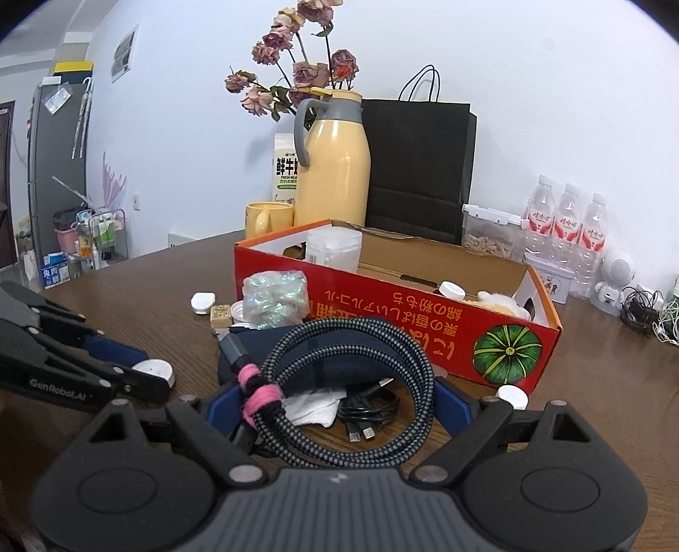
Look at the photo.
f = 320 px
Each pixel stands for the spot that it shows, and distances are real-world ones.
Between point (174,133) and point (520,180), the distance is 131.1 cm.
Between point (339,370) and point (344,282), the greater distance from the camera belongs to point (344,282).
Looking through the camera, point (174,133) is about 107.7 cm away.
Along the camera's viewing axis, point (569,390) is 25.1 cm out.
